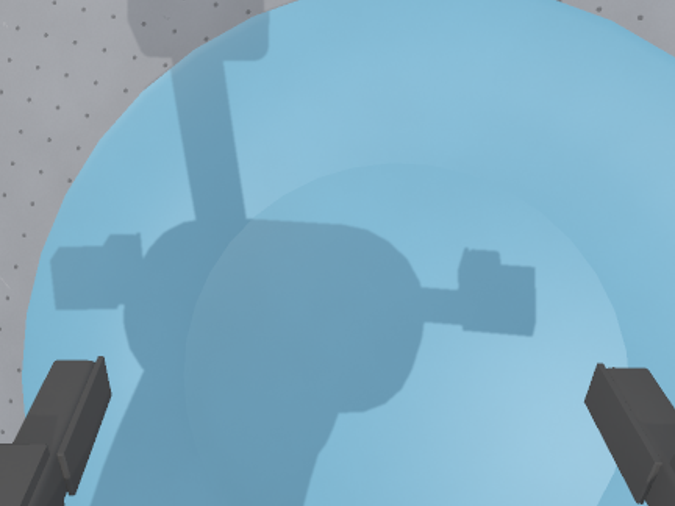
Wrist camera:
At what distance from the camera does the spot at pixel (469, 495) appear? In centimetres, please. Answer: 20.7 centimetres.
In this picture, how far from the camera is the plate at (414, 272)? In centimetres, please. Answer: 21.0 centimetres.
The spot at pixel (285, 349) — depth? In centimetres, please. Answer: 21.5 centimetres.
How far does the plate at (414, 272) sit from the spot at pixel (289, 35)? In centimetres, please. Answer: 8.7 centimetres.
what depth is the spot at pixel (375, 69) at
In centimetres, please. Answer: 20.3 centimetres.
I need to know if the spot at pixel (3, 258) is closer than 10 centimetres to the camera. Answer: Nope.
